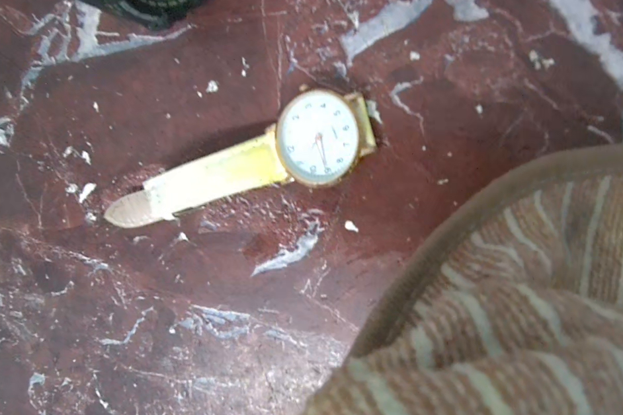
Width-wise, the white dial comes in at 0.030 m.
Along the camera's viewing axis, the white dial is 0.158 m out.
